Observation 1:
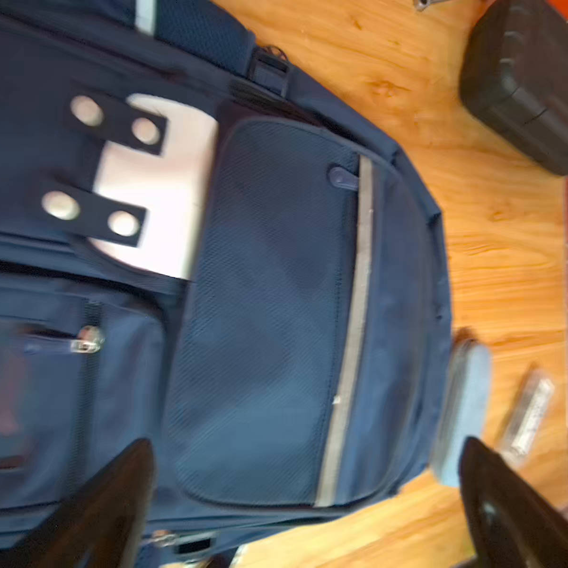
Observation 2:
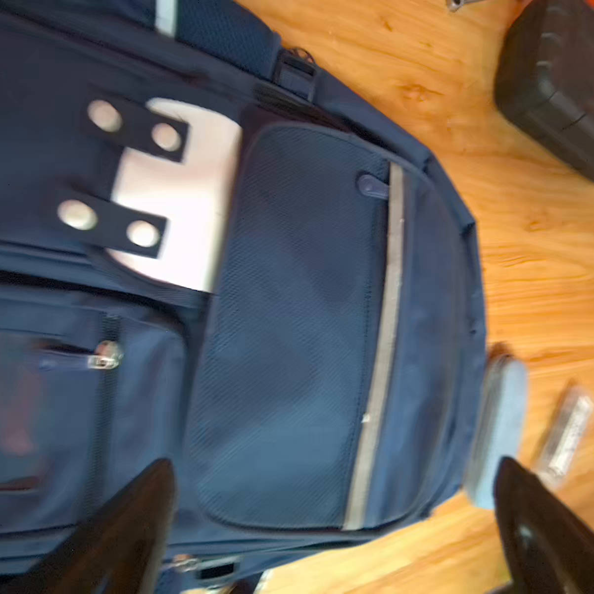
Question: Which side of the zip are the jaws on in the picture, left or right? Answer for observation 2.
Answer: Right

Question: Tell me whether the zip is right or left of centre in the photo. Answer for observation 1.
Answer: Left

